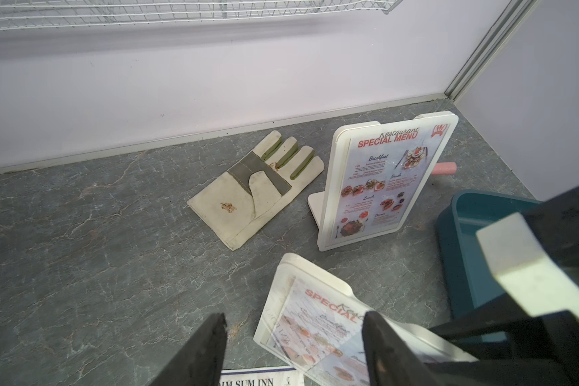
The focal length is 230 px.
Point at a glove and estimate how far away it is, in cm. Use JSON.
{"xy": [250, 193], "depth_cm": 44.0}
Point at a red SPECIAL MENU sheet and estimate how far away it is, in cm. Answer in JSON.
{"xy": [388, 159], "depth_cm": 29.8}
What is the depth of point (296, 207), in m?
0.443
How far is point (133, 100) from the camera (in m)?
0.423
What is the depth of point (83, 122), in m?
0.426
